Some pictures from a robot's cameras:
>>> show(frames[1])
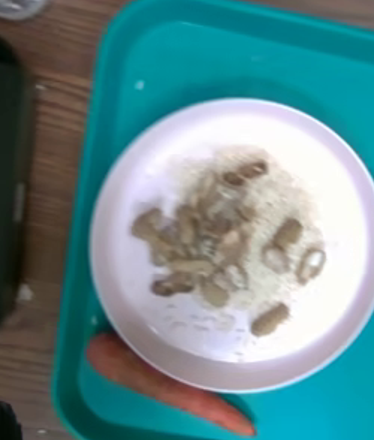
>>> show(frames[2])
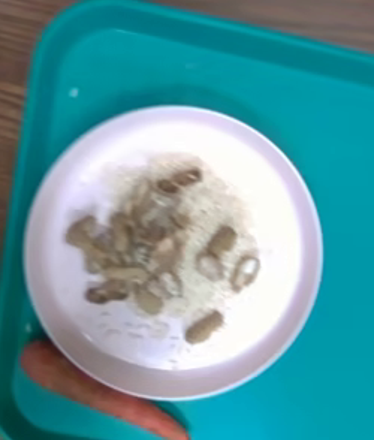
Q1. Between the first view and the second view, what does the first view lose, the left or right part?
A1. Right

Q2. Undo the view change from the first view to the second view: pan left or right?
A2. Left

